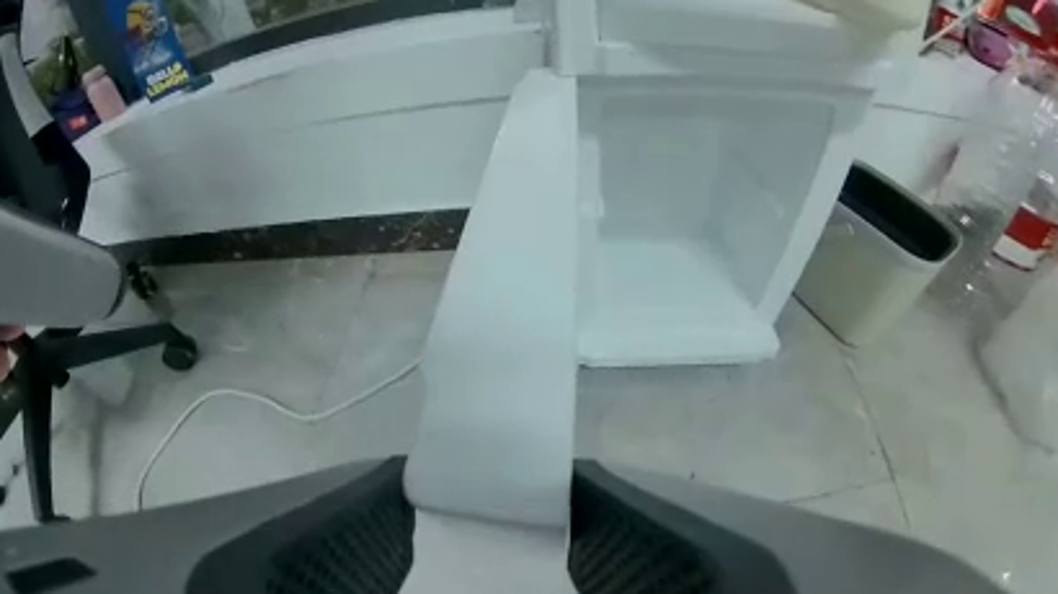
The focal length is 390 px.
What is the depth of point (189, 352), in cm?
62.8
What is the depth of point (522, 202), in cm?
15.0
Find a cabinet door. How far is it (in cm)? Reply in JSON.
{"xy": [509, 293], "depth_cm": 12.6}
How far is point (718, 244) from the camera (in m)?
0.55
